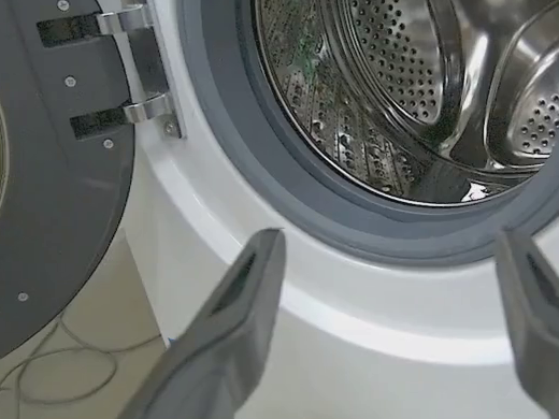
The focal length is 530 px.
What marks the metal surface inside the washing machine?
Many small round holes

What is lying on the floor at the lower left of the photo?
A thin grey cable is lying on the floor.

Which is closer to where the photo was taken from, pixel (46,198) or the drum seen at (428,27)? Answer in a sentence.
In this photo, of pixel (46,198) and the drum seen at (428,27), the one closer to the camera is pixel (46,198).

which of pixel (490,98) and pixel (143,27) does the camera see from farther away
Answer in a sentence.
Between pixel (490,98) and pixel (143,27), the more distant from the lens is pixel (490,98).

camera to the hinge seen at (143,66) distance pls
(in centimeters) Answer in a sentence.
The distance from the camera to the hinge seen at (143,66) is 47.3 cm.

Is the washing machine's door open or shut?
The washing machine's door is open.

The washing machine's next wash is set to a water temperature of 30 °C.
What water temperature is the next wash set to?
The next wash is set to 30 °C.

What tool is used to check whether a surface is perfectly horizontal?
A spirit level

